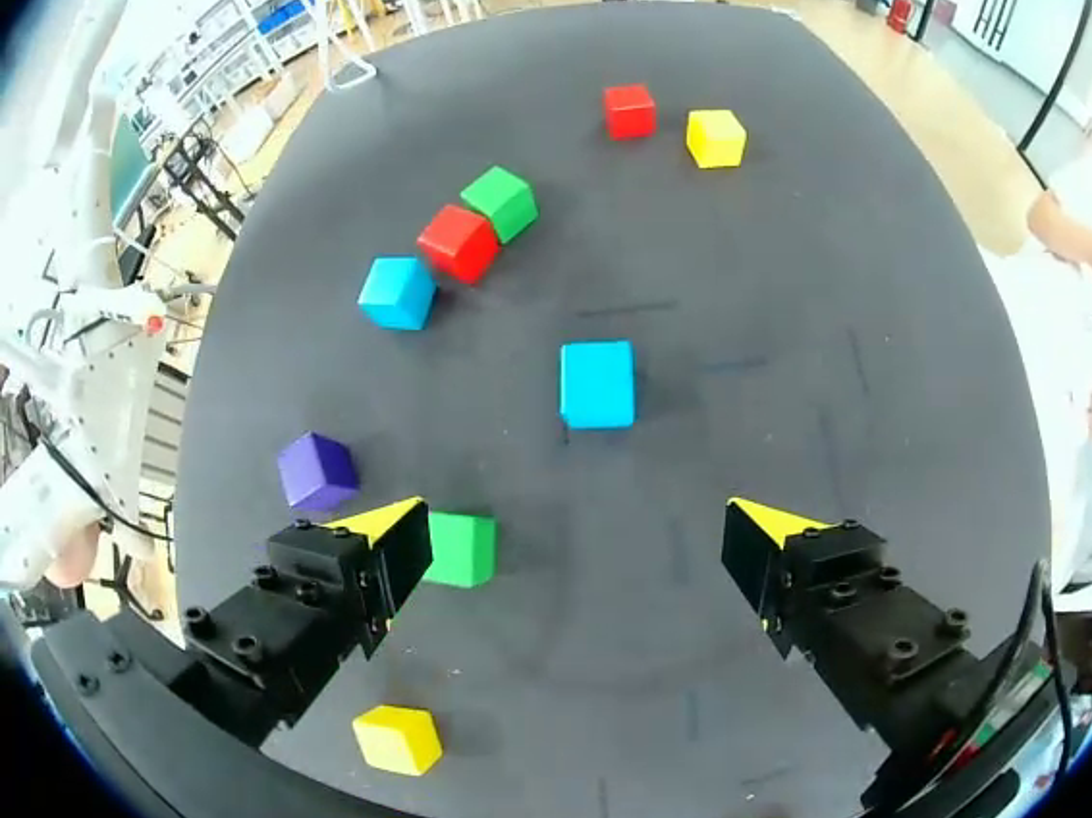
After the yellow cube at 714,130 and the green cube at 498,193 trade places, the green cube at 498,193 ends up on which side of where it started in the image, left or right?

right

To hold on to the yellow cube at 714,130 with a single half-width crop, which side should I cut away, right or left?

left

